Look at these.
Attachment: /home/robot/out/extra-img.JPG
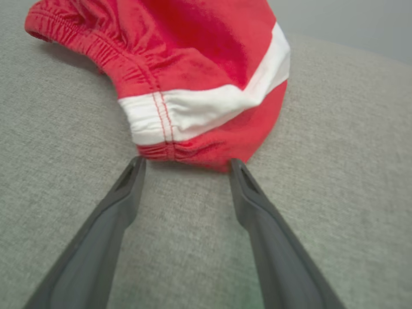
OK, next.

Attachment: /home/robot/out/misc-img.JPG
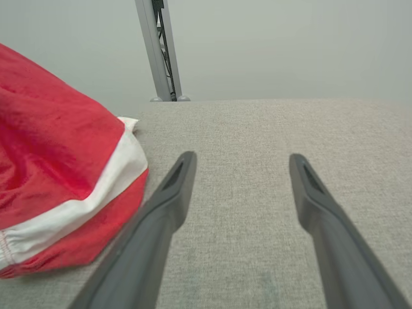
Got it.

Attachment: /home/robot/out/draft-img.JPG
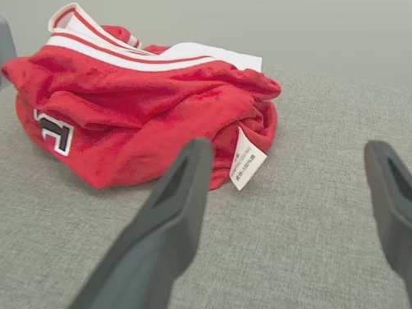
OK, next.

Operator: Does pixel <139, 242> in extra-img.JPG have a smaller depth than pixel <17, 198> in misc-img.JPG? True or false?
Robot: True
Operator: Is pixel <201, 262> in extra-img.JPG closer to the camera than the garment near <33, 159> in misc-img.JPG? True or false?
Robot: True
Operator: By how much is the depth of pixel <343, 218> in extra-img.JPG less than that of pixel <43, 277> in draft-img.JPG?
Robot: 11.3cm
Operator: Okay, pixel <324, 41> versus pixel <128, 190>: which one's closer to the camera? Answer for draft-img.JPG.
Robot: Pixel <128, 190>
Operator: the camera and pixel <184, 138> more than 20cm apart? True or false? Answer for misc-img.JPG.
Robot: True
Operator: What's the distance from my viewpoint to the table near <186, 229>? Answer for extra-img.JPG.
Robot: About 9.4cm
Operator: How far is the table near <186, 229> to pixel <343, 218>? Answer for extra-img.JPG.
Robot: About 7.7cm
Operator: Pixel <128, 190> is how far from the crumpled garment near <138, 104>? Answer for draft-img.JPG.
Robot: About 5.2cm
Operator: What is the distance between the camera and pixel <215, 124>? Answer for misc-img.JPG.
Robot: About 30.7cm
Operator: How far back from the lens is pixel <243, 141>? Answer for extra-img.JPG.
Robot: About 11.1cm
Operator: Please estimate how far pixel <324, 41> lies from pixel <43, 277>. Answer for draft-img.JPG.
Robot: About 57.8cm
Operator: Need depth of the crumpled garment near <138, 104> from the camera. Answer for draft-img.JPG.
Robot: About 25.7cm
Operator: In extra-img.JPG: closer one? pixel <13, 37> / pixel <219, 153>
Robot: Pixel <219, 153>
